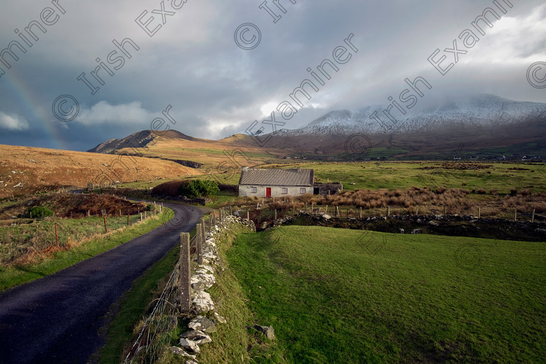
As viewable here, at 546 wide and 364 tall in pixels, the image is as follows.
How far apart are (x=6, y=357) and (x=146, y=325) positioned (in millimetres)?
3869

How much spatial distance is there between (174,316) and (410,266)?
38.4ft

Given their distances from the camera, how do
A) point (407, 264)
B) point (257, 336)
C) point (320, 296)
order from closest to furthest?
point (257, 336) → point (320, 296) → point (407, 264)

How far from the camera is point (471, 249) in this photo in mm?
16188

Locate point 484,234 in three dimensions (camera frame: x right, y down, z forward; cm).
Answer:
(1760, 441, 2194)

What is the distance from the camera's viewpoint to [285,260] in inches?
585

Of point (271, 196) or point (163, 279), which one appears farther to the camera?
point (271, 196)

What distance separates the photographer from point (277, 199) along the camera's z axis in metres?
48.7

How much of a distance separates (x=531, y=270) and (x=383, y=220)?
14.2 m

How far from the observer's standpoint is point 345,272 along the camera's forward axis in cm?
1288

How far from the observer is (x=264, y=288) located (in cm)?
1173

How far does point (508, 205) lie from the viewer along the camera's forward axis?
32.2 m

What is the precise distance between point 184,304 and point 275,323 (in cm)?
337

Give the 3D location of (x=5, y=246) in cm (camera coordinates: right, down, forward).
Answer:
(-1623, 392, 1600)

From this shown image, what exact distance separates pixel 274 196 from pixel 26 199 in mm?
42795

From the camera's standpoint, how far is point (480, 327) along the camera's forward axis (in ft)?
27.0

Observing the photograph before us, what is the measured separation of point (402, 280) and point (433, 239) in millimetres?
9664

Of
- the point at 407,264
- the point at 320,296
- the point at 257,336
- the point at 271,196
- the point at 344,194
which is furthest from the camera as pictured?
the point at 271,196

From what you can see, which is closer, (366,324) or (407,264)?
(366,324)

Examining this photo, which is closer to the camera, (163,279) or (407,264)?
(163,279)

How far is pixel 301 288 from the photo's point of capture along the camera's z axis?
11484mm

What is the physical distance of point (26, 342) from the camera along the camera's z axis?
7.97 meters

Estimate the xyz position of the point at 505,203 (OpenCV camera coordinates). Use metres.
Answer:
(29.22, 2.74, 33.16)
